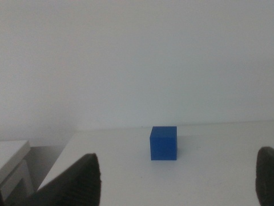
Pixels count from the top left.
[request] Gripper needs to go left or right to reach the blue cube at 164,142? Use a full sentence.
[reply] With the gripper as reference, the blue cube at 164,142 sits to the left.
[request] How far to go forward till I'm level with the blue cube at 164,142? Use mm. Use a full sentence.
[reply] Along where the gripper points, the separation between its tips and the blue cube at 164,142 is 340 millimeters.
